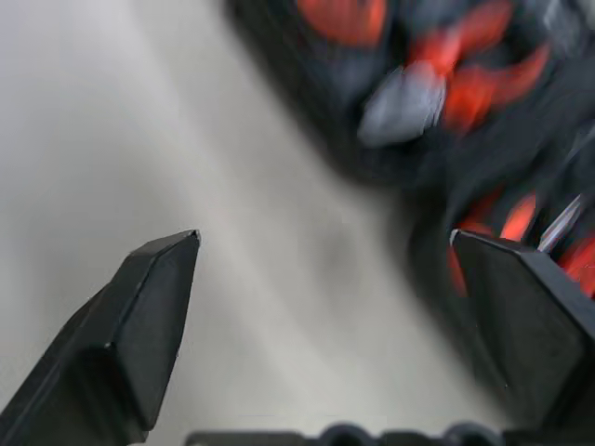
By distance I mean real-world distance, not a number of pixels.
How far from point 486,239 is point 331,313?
0.066 metres

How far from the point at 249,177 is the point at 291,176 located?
0.018 meters

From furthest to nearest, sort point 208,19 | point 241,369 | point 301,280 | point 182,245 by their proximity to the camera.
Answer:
point 208,19 > point 301,280 > point 241,369 > point 182,245

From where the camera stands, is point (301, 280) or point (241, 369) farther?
point (301, 280)

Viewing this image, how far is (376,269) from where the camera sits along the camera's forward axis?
0.151 meters

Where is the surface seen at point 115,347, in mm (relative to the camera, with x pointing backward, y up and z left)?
(-58, -20, 29)

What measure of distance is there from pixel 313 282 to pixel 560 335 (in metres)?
0.087

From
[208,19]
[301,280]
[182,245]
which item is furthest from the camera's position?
[208,19]

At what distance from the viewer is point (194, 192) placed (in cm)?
13.6

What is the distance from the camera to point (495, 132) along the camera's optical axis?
0.168m

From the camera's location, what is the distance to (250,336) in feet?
0.400

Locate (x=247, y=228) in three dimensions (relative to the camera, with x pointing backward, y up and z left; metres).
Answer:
(-0.138, -0.001, 0.019)

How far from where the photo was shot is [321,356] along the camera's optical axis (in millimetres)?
131

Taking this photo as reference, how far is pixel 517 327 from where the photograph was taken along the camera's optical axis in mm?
74

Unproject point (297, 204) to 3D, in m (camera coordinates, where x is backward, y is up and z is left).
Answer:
(-0.149, 0.008, 0.000)

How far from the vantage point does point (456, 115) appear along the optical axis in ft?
0.532

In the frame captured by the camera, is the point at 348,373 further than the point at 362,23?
No

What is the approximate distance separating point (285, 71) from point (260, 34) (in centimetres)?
2.1

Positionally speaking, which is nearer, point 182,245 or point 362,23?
point 182,245

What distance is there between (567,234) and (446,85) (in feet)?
0.291

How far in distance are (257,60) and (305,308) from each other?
11.2 cm

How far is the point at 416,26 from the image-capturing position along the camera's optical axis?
0.550ft

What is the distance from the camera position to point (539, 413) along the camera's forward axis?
2.62 inches
